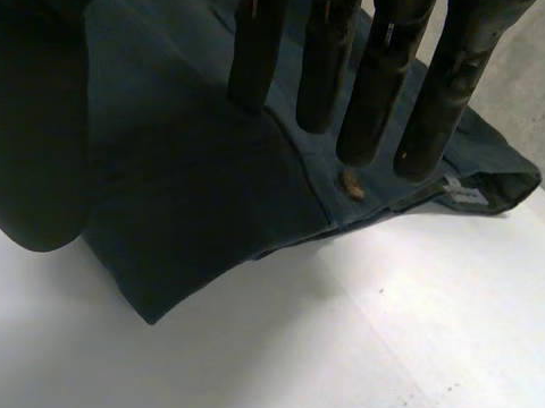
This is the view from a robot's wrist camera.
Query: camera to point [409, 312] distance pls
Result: approx. 20.7 cm
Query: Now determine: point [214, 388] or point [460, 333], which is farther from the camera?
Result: point [460, 333]
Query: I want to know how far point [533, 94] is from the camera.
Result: approx. 62.0 cm
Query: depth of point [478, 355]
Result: approx. 21.6 cm
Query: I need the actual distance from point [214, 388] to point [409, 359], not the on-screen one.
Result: approx. 9.4 cm
